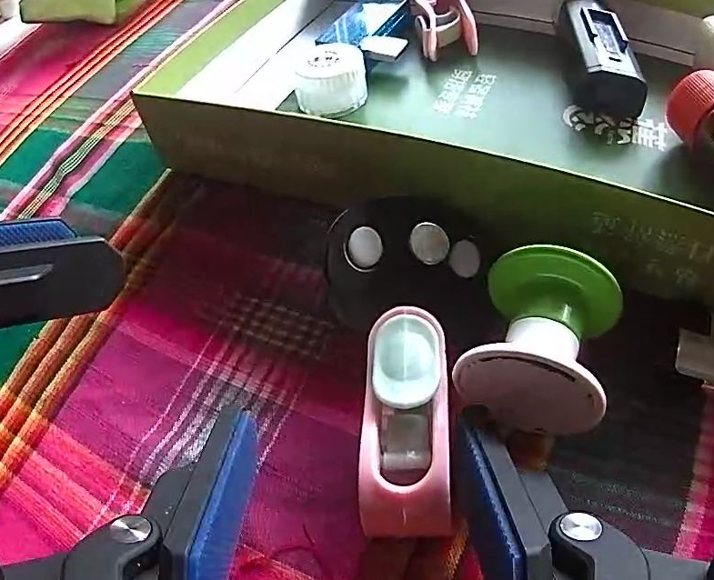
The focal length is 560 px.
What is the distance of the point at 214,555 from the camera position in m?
0.08

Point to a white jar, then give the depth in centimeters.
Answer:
(330, 81), 19.2 centimeters

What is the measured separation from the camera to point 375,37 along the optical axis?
215 mm

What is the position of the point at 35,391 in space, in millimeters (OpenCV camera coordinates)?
(-101, 32, 154)

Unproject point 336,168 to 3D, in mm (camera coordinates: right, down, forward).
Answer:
(-6, -36, 161)

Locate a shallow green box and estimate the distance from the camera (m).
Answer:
(444, 167), 0.140 m

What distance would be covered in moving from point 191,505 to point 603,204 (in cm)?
11.0

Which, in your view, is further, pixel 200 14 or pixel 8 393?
pixel 200 14

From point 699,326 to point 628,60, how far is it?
0.346 feet

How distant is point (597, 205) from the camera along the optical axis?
0.412ft

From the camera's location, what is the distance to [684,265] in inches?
4.93

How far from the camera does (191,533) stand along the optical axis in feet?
0.26

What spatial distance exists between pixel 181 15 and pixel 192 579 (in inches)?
12.76

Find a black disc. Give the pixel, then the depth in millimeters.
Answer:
(407,254), 139 millimeters

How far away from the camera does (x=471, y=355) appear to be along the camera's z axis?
4.32 inches

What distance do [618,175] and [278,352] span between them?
0.12 meters

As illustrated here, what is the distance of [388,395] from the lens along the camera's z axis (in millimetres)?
113

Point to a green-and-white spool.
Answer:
(539, 326)

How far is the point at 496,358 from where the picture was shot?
10.7 cm

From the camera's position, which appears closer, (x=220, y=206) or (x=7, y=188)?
(x=220, y=206)

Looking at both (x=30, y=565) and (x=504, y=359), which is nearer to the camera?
(x=30, y=565)
